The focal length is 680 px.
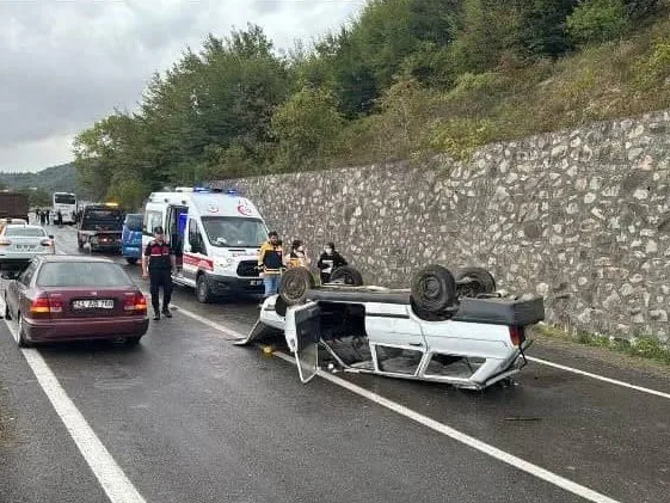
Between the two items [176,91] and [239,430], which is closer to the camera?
[239,430]

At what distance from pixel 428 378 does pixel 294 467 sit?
286 cm

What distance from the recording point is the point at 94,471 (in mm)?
5265

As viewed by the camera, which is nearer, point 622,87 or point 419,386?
point 419,386

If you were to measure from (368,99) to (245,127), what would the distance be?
19.6ft

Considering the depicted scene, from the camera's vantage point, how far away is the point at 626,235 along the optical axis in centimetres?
1084

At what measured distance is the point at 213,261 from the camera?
50.2ft

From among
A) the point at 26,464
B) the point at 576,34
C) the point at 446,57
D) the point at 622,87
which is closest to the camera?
the point at 26,464

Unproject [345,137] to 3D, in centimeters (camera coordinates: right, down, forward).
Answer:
(38, -394, 2366)

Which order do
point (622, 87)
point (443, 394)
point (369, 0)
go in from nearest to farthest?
point (443, 394) → point (622, 87) → point (369, 0)

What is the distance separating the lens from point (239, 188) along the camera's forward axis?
2758 cm

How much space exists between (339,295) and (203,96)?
2471 centimetres

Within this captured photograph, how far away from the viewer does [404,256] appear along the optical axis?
16723mm

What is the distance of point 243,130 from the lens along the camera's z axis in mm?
30653

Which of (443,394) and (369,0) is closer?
(443,394)

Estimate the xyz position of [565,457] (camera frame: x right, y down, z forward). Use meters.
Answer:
(1.94, 1.73, 5.67)

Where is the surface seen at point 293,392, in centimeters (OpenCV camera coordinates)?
(-47, 160, 773)

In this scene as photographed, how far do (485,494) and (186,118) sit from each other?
29.3 metres

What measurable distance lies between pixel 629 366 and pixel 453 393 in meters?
3.36

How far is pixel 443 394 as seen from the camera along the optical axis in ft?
25.2

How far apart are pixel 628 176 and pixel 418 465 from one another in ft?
24.4

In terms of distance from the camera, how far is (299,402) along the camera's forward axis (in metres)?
7.33

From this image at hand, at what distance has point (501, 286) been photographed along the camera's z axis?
13.4 metres
